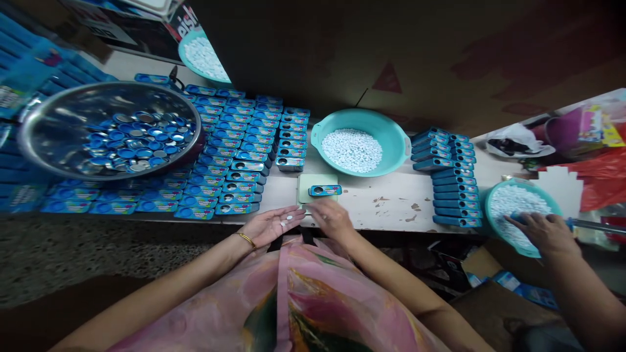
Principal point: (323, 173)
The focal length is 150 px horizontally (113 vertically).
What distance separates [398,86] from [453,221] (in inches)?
23.24

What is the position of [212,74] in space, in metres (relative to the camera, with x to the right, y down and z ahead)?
(-0.341, -0.404, 0.475)

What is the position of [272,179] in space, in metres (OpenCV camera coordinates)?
(-0.177, 0.031, 0.538)

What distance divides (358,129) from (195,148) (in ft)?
1.78

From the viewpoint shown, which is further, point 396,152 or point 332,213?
point 396,152

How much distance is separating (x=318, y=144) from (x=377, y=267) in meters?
0.40

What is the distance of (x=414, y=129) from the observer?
664 millimetres

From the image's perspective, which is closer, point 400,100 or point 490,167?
point 400,100

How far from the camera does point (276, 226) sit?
1.111 ft

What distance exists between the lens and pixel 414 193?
612mm

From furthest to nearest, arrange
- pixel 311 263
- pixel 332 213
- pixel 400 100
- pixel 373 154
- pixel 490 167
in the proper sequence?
1. pixel 490 167
2. pixel 373 154
3. pixel 400 100
4. pixel 332 213
5. pixel 311 263

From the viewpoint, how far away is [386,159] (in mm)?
576

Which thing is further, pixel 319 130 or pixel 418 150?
pixel 418 150

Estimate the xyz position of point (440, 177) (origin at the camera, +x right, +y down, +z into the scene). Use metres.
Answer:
(0.460, 0.026, 0.607)

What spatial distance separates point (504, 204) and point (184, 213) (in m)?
0.98

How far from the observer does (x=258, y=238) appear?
29.7 cm

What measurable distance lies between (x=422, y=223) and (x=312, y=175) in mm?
476

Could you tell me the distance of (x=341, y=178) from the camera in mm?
559

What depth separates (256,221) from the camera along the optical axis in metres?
0.30

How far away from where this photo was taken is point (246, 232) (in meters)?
0.28

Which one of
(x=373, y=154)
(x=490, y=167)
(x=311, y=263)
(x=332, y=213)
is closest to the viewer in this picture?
(x=311, y=263)

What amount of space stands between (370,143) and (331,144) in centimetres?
16.0

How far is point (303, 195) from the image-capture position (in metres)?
0.49
